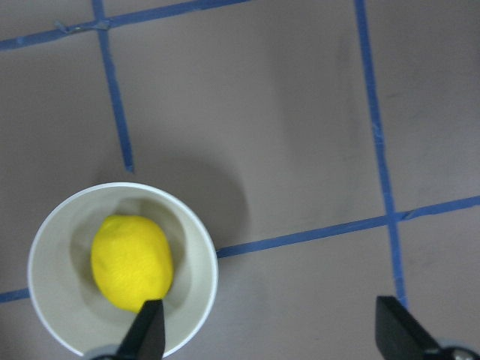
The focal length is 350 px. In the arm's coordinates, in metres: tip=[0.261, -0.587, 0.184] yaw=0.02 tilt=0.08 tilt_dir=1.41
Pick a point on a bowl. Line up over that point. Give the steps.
Bowl: at (70, 305)
Going straight down, the gripper lands at: (251, 232)
Offset right in the picture: about -0.162 m
Offset up in the picture: about -0.053 m
Picture right, in the arm's axes = (cos(yaw), sin(yaw)) = (cos(0.02), sin(0.02)) = (1.000, 0.020)
Picture up, in the arm's axes = (-sin(yaw), cos(yaw)) = (-0.020, 1.000)
Move = offset right * picture right + offset up * picture up = -0.162 * (1.000, 0.020) + (-0.053) * (-0.020, 1.000) = (-0.161, -0.056) m
Goal = tip + move = (0.261, -0.587) + (-0.161, -0.056) = (0.100, -0.643) m
Length of the move = sqrt((-0.161)^2 + (-0.056)^2) = 0.170 m
Lined up already (within 0.02 m)? 0.170 >= 0.02, so no
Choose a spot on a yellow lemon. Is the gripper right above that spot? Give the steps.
Yellow lemon: at (130, 258)
Going straight down, the gripper lands at: (251, 232)
Offset right in the picture: about -0.103 m
Offset up in the picture: about -0.008 m
Picture right, in the arm's axes = (cos(yaw), sin(yaw)) = (cos(0.02), sin(0.02)) = (1.000, 0.020)
Picture up, in the arm's axes = (-sin(yaw), cos(yaw)) = (-0.020, 1.000)
Move = offset right * picture right + offset up * picture up = -0.103 * (1.000, 0.020) + (-0.008) * (-0.020, 1.000) = (-0.103, -0.010) m
Goal = tip + move = (0.261, -0.587) + (-0.103, -0.010) = (0.158, -0.597) m
Length of the move = sqrt((-0.103)^2 + (-0.010)^2) = 0.103 m
Lined up (within 0.02 m)? 0.103 >= 0.02, so no
